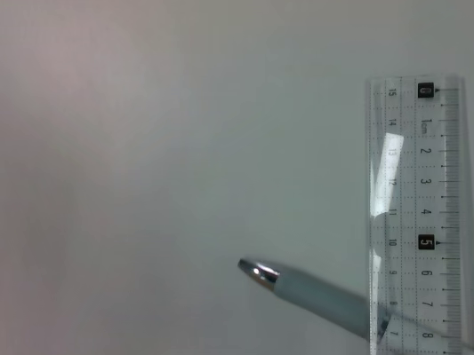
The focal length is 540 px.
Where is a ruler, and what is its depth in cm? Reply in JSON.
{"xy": [417, 246], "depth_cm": 18.7}
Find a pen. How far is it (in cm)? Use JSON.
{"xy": [324, 299], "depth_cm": 19.2}
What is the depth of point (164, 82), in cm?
20.9
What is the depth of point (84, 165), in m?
0.22
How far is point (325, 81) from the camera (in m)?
0.19
